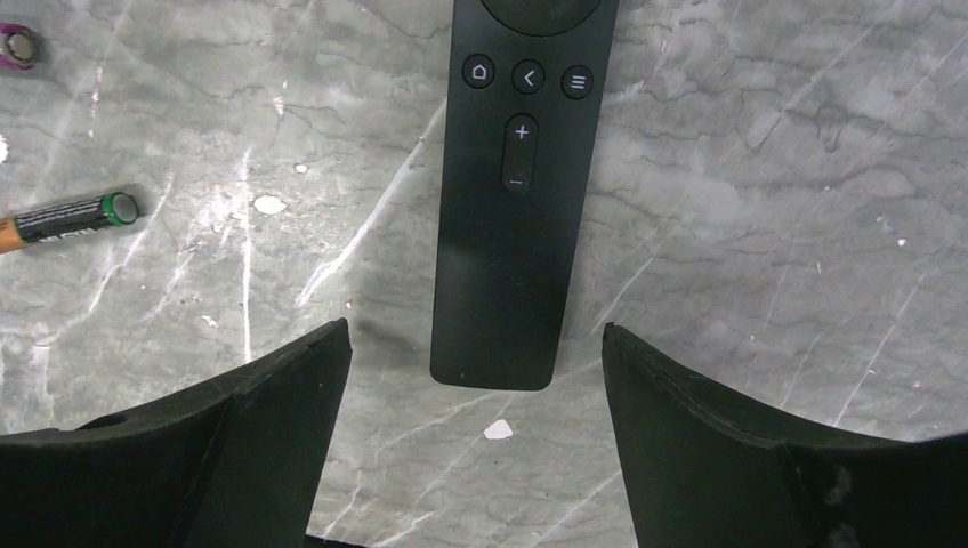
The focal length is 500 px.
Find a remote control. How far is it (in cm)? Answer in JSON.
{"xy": [529, 45], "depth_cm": 11.6}
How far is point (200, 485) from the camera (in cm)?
7.4
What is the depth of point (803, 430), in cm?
7.1
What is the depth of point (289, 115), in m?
0.134
